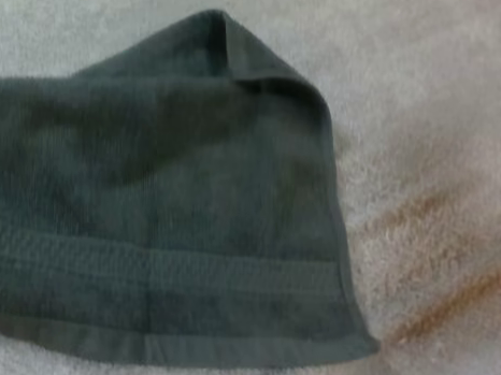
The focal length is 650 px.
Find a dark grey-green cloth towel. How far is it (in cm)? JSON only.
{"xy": [131, 210], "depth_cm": 39.0}
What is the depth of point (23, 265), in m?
0.359
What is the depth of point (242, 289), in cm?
38.9
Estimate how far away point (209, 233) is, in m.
0.397
